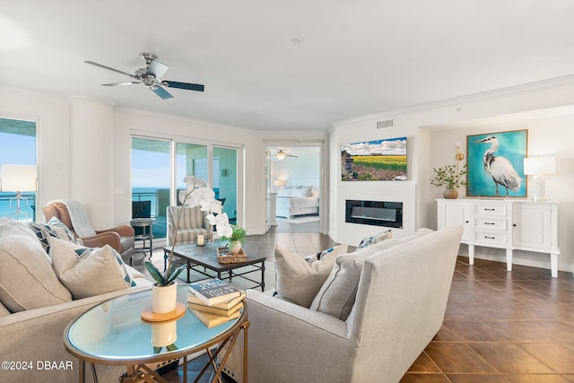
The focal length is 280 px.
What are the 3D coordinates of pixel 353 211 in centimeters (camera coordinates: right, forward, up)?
(137, 578, -40)

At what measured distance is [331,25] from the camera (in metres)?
2.44

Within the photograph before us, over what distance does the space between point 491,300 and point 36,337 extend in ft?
12.3

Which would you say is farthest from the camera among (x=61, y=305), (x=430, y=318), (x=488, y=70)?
(x=488, y=70)

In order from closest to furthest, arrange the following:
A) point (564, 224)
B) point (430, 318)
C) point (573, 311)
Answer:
1. point (430, 318)
2. point (573, 311)
3. point (564, 224)

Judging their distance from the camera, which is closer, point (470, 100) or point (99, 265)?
point (99, 265)

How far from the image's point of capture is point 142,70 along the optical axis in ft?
9.87

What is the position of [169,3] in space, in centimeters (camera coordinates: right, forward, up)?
(-89, 215, 144)

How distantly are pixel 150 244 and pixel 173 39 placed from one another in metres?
3.68

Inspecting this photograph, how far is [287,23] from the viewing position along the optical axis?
2.41 metres

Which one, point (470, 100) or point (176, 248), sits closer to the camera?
point (176, 248)

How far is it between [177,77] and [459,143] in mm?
4655

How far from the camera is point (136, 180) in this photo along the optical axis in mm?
5484

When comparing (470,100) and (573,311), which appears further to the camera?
(470,100)

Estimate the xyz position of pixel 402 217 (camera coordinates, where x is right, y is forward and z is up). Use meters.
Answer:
(2.07, 5.06, -0.47)

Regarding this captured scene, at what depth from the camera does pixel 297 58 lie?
306 cm

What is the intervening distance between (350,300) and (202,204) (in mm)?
841

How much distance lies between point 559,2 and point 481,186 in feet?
10.2

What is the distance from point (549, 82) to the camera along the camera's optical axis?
362cm

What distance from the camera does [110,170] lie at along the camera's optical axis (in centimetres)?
482

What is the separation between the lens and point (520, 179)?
14.3ft

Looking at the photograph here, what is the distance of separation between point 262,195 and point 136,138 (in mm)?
3036

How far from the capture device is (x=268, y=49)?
287 centimetres
